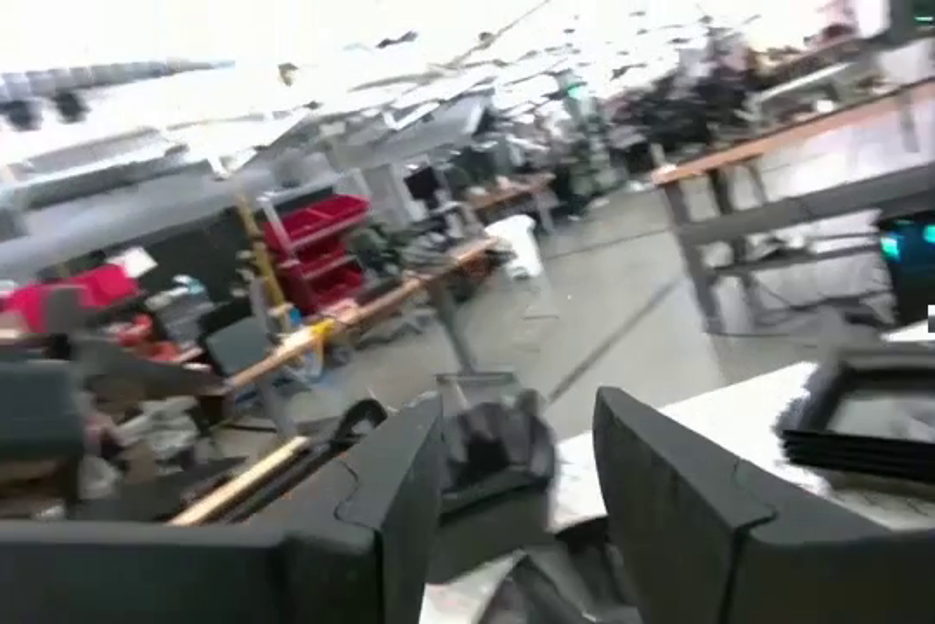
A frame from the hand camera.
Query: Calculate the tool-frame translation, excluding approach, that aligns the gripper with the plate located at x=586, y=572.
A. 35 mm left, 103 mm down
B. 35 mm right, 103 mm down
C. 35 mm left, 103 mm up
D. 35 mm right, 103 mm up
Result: B.
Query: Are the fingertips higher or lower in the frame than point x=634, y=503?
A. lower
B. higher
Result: B.
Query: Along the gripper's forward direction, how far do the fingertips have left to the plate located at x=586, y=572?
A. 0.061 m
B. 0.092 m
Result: A.
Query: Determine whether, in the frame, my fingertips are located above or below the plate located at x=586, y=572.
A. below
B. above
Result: B.
